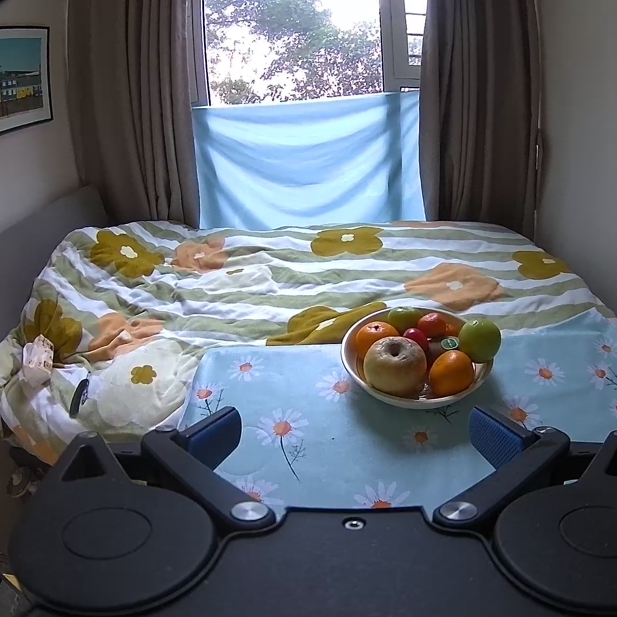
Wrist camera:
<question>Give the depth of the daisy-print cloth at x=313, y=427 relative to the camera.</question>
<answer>15.8in</answer>
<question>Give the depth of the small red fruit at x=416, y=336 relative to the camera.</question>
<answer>17.7in</answer>
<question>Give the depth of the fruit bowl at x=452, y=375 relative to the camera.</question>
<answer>15.5in</answer>
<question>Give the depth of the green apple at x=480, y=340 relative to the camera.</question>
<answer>16.2in</answer>
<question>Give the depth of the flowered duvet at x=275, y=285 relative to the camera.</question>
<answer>42.5in</answer>
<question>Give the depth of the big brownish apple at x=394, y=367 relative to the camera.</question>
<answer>15.3in</answer>
